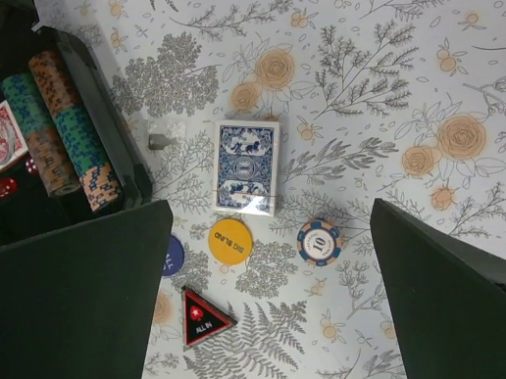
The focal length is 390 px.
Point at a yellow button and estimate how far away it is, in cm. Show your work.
Location: (229, 236)
Opposite edges: (230, 218), (230, 264)
Apparent span = 264 − 218 = 46 px
Actual span ≈ 4.8 cm
Distance from the camera = focal length × actual span / apparent span = 390 × 4.8 / 46 = 40.7 cm
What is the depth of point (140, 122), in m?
0.422
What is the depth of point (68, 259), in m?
0.088
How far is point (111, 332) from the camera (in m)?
0.094
